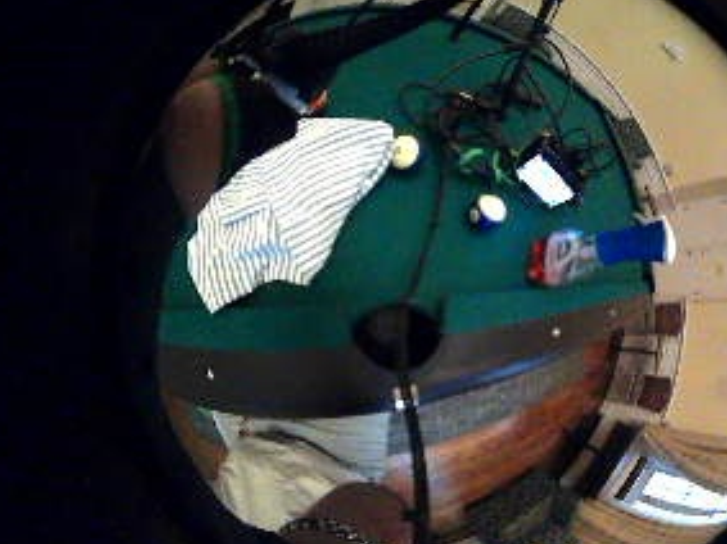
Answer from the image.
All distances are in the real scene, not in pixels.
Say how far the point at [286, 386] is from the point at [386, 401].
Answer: ~132 millimeters.
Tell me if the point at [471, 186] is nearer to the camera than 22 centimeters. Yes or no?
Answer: No.
